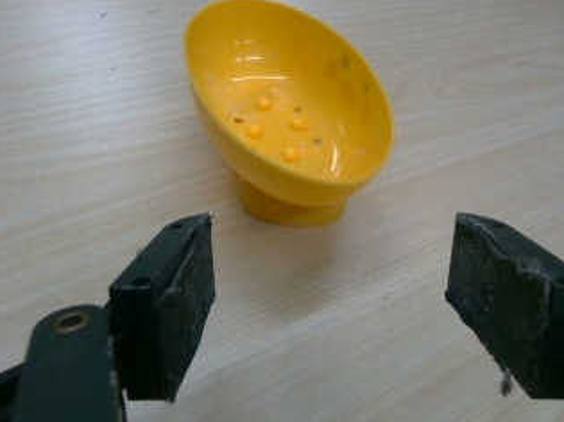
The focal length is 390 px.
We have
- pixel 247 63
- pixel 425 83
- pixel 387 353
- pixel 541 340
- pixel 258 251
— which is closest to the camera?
pixel 541 340

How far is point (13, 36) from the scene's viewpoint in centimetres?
24.1

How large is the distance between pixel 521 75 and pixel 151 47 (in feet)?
0.92

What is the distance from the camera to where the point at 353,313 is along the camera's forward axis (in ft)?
0.51

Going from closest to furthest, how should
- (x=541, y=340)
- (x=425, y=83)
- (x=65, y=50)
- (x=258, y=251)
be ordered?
(x=541, y=340)
(x=258, y=251)
(x=65, y=50)
(x=425, y=83)

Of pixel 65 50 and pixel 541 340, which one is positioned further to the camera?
pixel 65 50

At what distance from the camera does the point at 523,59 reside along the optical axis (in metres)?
0.32

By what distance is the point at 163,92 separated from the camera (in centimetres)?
22.7

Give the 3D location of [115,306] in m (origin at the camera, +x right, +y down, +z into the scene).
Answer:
(-0.029, 0.017, 0.068)

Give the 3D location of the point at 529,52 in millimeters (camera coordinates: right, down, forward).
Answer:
(217, -139, 329)

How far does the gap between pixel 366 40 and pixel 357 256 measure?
203mm

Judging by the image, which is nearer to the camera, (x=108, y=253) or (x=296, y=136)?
(x=108, y=253)

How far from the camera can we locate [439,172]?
0.706 feet

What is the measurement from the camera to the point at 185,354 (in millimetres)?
81

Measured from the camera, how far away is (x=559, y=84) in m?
0.30

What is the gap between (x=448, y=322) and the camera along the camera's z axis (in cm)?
15.8

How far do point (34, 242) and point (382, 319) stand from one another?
0.14 meters

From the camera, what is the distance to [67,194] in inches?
6.86

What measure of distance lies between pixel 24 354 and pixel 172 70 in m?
0.17

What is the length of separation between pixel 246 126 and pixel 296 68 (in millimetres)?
43

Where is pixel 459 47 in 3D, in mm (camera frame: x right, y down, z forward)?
(148, -137, 316)

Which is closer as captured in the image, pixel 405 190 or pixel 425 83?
pixel 405 190

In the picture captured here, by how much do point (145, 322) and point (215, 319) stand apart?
0.08 metres
